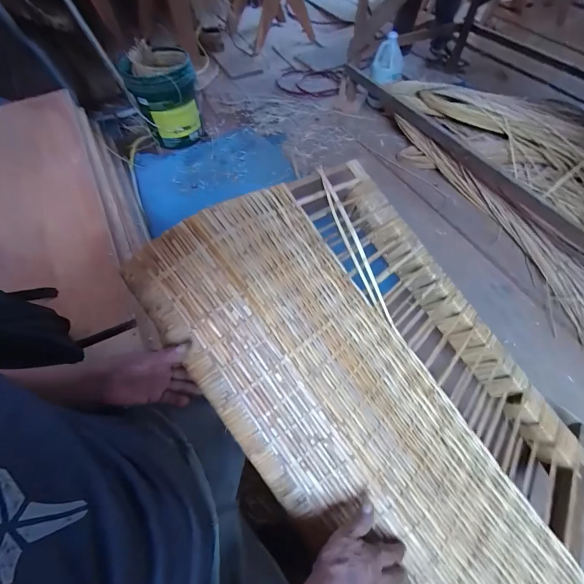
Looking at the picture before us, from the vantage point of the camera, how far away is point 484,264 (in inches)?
44.42

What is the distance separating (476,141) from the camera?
1.346 metres

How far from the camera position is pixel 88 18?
1888 mm

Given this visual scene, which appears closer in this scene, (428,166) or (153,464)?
(153,464)

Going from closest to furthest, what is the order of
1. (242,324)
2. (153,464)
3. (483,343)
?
(153,464) < (242,324) < (483,343)

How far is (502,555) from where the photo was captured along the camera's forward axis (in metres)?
0.488

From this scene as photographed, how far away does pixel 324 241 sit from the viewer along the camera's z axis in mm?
594

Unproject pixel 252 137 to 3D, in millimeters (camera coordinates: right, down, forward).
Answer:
(-191, -751, 1564)

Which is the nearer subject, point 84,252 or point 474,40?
point 84,252

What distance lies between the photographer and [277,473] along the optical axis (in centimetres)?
46.0

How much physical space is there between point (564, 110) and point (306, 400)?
1638mm

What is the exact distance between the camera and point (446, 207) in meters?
1.334

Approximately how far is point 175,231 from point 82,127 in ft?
3.597

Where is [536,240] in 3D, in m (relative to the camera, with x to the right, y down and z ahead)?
(0.848, -0.180, 1.121)

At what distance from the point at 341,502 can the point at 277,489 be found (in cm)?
9.2

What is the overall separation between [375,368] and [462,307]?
33.2 centimetres

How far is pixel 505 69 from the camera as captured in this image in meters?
1.831

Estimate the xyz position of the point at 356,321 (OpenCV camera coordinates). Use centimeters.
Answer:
(10.9, 5.0, 54.8)

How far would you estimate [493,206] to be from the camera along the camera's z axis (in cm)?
124.1

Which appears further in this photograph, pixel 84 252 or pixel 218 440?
pixel 84 252

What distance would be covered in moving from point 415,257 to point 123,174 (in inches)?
44.41

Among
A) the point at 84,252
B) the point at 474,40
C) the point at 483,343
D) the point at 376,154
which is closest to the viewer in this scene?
the point at 483,343

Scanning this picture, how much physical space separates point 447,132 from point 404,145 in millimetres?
226
